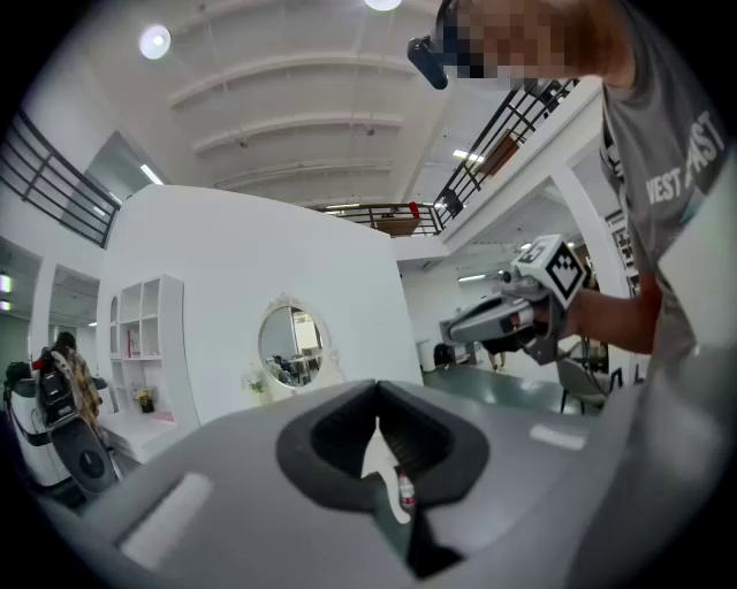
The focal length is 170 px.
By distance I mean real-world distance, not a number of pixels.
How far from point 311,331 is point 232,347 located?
25.53 inches

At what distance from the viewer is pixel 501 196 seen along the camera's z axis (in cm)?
216.6

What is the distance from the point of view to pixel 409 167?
446.2 cm

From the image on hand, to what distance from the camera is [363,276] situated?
1397 millimetres

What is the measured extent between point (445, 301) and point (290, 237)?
450.3 cm

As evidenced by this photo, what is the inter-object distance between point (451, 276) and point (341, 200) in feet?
15.780

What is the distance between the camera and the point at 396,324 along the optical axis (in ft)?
4.488

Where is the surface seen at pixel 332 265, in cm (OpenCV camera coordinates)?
(-31.5, -24.0, 136.6)

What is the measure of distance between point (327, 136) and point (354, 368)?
564.6cm

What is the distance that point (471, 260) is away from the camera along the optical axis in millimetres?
4576

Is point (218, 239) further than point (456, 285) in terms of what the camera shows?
No

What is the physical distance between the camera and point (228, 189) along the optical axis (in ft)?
13.532

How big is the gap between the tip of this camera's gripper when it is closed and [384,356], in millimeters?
1246

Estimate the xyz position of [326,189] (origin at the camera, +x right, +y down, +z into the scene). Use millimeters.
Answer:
(-1604, -3786, 5541)

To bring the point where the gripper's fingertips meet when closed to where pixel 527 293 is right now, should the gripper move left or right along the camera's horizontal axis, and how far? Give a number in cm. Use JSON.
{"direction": "right", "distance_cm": 19.1}

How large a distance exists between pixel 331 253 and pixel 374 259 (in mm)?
371

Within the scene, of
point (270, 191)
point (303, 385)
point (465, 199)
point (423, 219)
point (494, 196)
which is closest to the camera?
point (303, 385)

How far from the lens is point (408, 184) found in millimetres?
4892

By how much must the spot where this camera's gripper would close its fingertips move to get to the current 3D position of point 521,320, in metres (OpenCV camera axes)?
(0.172, -0.023, 0.060)

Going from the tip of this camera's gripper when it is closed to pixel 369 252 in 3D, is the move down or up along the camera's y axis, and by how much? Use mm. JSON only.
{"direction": "up", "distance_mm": 420}

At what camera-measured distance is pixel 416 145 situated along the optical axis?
3.758 meters

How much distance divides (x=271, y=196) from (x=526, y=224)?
24.868 feet

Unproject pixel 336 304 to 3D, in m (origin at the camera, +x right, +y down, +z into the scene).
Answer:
(-0.261, 0.071, 1.291)

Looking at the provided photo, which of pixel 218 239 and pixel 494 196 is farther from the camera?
pixel 494 196

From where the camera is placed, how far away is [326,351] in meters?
1.182

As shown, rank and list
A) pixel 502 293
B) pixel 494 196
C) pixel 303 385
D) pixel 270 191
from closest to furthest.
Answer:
1. pixel 502 293
2. pixel 303 385
3. pixel 494 196
4. pixel 270 191
